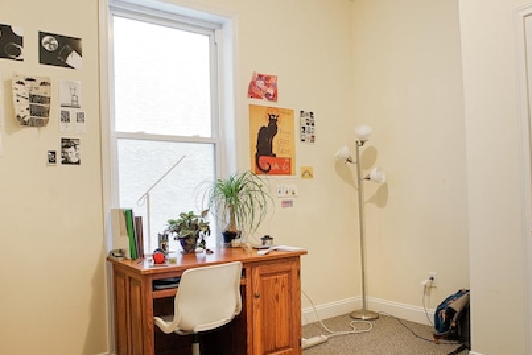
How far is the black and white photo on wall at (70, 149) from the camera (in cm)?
263.3
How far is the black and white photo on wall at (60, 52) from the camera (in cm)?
262.7
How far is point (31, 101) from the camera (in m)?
2.500
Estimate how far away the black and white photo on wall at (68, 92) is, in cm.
264.8
